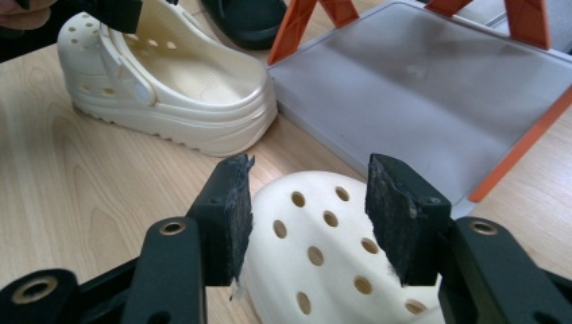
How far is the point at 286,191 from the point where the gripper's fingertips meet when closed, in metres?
0.05

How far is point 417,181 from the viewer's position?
0.08 meters

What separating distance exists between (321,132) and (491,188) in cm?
13.5

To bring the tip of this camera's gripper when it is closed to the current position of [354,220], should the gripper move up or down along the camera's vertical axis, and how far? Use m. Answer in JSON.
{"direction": "down", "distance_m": 0.023}

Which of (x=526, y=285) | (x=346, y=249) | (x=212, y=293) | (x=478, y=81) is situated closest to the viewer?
(x=526, y=285)

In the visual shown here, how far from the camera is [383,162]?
0.306ft

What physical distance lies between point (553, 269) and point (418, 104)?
0.514ft

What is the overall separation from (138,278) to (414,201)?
62 mm

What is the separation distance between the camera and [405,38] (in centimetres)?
34.6

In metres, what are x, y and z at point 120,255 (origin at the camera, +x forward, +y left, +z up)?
(0.212, 0.120, -0.068)

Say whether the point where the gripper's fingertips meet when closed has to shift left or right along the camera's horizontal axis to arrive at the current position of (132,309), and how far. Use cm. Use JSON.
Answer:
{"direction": "left", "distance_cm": 3.3}

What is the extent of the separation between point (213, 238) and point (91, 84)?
0.28 meters

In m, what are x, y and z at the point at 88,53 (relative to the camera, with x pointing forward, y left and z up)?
(0.271, 0.184, 0.101)

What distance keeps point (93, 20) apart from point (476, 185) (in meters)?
0.38

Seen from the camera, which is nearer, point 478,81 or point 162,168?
point 162,168

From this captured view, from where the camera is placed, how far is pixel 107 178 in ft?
0.84

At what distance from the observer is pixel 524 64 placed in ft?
0.98

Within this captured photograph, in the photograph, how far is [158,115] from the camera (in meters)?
0.25

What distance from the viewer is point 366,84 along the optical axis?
298 millimetres

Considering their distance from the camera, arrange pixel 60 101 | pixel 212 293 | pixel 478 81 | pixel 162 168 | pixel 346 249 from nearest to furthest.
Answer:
pixel 346 249 < pixel 212 293 < pixel 162 168 < pixel 478 81 < pixel 60 101

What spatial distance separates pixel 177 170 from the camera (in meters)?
0.26

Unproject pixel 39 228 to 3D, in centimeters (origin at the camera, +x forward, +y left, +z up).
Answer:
(23.2, 19.5, -5.3)

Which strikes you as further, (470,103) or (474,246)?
(470,103)

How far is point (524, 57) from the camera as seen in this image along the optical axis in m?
0.30

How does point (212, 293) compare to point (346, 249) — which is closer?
point (346, 249)

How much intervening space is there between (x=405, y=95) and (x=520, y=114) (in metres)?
0.10

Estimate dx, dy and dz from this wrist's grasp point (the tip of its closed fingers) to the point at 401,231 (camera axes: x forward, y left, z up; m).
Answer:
(-0.034, -0.022, -0.012)
